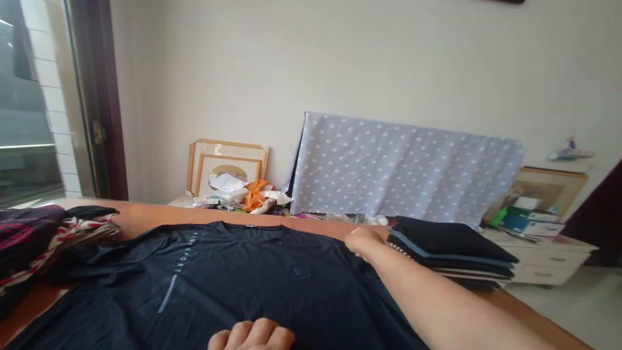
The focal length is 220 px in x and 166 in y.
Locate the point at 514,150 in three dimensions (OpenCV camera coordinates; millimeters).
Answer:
(1153, -172, 1505)

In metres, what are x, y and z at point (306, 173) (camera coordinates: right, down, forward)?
(-0.027, -0.009, 1.236)

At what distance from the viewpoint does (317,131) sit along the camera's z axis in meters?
1.18

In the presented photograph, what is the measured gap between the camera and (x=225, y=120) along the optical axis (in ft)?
4.12

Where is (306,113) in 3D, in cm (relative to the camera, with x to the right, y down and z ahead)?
(-2.9, -40.3, 114.4)

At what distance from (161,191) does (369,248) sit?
149.9 cm

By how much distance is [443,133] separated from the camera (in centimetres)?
136.8

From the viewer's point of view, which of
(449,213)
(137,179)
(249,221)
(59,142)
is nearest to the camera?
(249,221)

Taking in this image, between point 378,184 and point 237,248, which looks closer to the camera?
point 237,248

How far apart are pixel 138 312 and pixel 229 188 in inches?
40.95

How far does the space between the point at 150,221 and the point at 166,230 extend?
81mm

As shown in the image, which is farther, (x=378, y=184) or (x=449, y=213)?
(x=449, y=213)

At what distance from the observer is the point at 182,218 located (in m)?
0.57

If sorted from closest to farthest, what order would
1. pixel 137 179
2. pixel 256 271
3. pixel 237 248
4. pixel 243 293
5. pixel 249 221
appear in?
pixel 243 293 < pixel 256 271 < pixel 237 248 < pixel 249 221 < pixel 137 179

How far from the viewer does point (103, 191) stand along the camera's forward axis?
105.2 cm

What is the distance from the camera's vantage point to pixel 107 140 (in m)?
1.00

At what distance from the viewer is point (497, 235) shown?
1.70m

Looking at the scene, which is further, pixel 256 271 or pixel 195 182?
pixel 195 182

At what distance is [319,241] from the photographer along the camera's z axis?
57.7cm

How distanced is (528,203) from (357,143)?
1500 millimetres

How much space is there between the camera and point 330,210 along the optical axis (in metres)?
1.39

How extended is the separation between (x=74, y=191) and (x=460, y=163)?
228.6 centimetres

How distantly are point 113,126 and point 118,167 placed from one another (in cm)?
28.5
